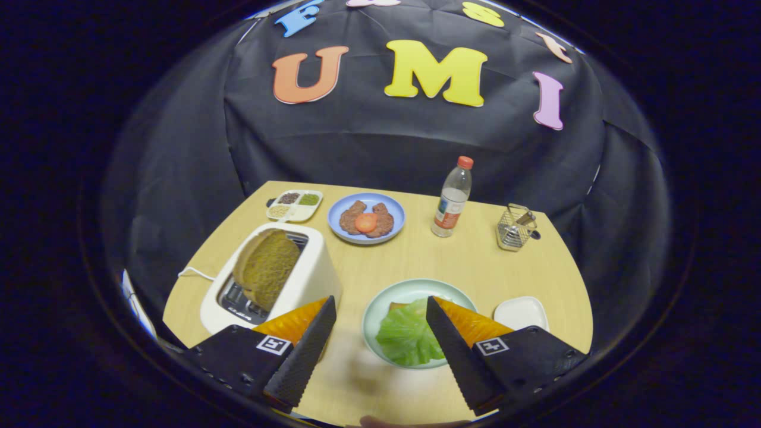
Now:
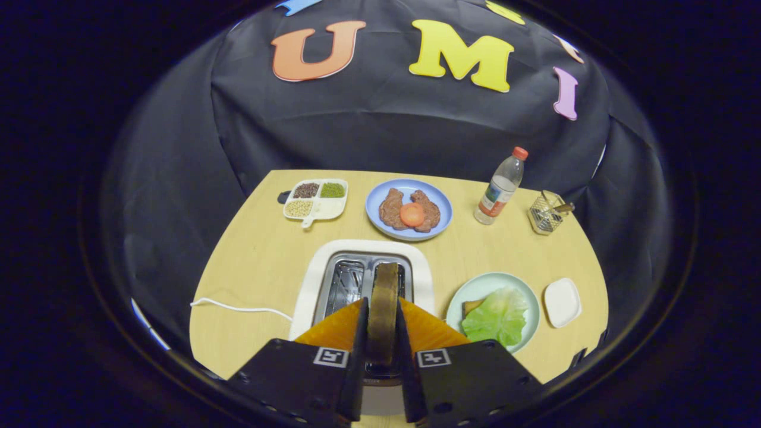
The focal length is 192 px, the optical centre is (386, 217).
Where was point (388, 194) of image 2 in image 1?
[353, 205]
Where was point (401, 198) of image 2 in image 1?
[364, 209]
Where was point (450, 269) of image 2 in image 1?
[388, 272]
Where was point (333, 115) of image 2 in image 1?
[321, 135]
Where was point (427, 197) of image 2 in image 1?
[386, 209]
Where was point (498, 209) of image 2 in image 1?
[450, 221]
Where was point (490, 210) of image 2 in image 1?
[442, 221]
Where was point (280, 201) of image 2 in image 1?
[267, 205]
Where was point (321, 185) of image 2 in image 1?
[302, 195]
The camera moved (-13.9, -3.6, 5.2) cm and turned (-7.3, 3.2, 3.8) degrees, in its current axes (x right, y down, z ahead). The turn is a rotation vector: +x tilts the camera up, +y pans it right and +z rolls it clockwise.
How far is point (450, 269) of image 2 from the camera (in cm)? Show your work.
Match in image 1: (388, 272)
Lens distortion: too large to triangulate
Estimated depth ≈ 35.5 cm
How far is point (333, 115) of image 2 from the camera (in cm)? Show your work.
Match in image 1: (321, 135)
Lens distortion: too large to triangulate
Estimated depth ≈ 53.2 cm
